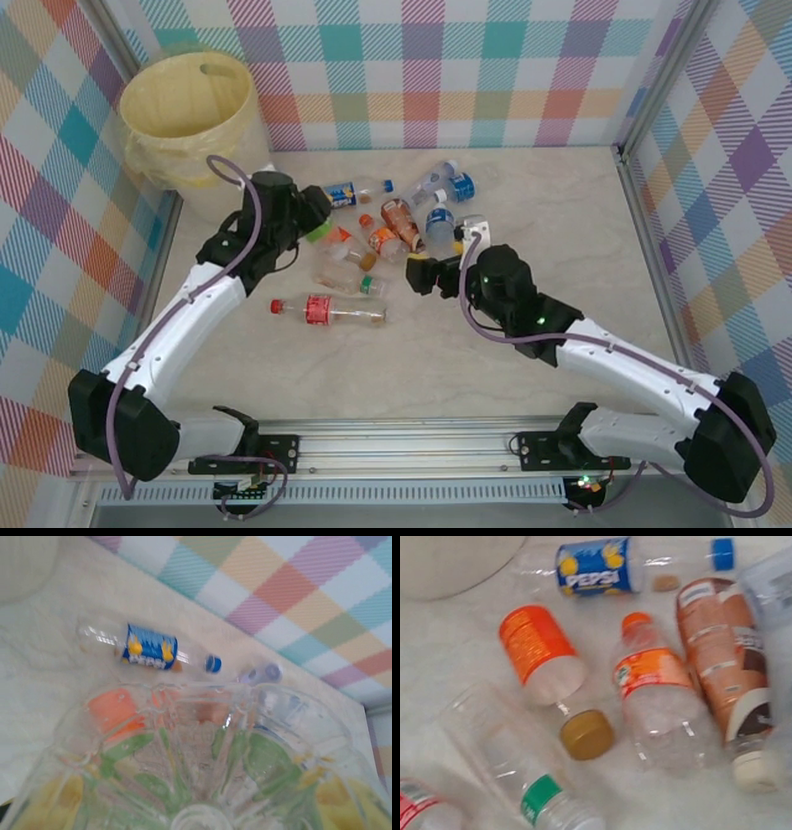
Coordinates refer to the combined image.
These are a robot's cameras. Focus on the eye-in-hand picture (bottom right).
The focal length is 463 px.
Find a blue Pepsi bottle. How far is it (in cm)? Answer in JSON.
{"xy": [595, 566], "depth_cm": 45.8}
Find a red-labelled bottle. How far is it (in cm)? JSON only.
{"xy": [407, 819], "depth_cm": 32.0}
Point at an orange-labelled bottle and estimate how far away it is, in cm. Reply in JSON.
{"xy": [536, 643], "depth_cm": 39.8}
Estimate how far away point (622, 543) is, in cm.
45.3
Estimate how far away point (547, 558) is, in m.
0.491
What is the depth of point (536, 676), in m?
0.386
